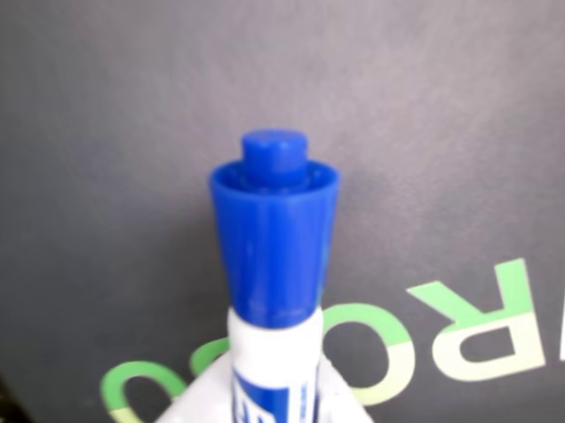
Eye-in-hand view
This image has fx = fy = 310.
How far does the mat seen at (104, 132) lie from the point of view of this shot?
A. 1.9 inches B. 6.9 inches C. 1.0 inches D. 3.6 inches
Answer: D.
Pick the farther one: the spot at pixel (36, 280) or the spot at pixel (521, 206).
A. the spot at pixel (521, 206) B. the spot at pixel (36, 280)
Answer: B.
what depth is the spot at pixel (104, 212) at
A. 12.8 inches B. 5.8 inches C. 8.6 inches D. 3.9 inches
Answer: D.
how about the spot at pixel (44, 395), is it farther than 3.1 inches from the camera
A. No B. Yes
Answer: B.
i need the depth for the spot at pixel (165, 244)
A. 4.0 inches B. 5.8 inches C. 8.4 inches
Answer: A.
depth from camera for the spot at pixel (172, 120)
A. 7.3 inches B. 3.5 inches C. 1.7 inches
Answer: B.
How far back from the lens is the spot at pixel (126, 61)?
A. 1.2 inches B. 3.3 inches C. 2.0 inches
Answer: B.
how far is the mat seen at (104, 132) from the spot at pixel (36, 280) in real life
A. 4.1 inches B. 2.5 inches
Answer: B.
